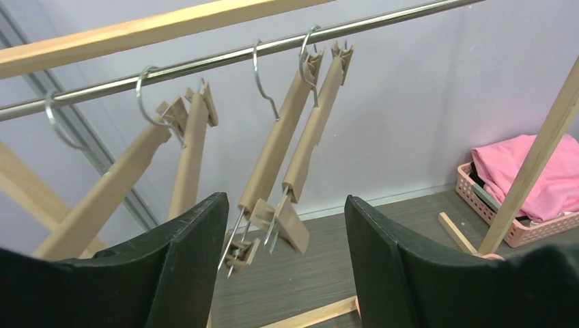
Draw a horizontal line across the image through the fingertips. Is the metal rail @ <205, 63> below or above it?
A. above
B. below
A. above
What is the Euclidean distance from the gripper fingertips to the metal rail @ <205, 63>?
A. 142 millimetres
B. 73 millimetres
A. 142 millimetres
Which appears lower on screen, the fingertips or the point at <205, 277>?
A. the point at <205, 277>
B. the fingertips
A. the point at <205, 277>
